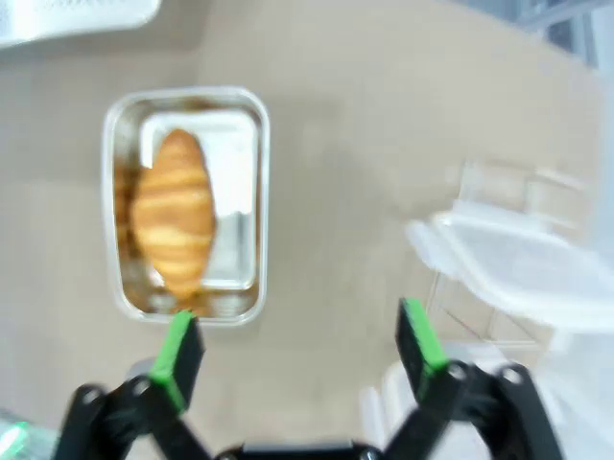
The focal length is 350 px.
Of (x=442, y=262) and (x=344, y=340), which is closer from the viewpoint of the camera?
(x=442, y=262)

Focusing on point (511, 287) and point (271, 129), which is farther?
point (271, 129)

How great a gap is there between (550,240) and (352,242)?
0.222 metres

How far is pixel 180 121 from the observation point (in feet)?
0.941

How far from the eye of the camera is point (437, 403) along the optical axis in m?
0.082

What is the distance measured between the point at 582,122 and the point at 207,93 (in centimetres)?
41.5

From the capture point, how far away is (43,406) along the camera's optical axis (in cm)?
35.5

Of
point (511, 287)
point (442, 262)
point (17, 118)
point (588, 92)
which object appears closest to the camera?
point (511, 287)

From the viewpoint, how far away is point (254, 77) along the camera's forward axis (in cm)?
28.3

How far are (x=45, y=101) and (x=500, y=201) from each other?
19.12 inches

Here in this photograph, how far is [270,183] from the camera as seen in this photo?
1.014ft

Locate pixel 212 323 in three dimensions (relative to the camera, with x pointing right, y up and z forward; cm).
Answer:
(-7.9, -7.3, 28.1)

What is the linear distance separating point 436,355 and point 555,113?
1.178ft

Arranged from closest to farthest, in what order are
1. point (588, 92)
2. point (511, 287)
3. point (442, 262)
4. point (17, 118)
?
point (511, 287) → point (442, 262) → point (17, 118) → point (588, 92)

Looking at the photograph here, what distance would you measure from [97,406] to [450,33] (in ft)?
1.236

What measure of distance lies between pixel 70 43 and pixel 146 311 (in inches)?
11.08

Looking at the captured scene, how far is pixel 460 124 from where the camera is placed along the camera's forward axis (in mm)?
303

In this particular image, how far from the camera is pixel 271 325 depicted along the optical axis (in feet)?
1.118

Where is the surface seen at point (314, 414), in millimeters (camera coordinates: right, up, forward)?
(9, -207, 372)

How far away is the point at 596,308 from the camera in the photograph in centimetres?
18.1

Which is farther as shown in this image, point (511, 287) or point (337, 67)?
point (337, 67)

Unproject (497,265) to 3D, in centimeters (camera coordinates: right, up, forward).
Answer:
(13.2, -2.0, 21.7)

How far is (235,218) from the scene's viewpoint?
312 mm
